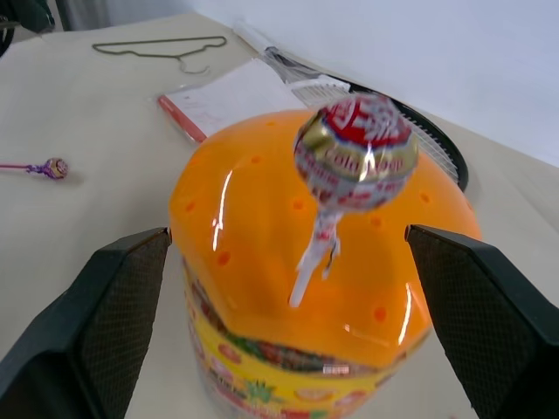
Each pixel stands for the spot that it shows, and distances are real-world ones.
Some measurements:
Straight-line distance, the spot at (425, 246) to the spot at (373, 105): 4 cm.
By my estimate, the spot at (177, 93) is 56 cm from the camera.
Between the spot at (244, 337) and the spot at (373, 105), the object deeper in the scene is the spot at (244, 337).
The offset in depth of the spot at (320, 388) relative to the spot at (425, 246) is 6 cm.
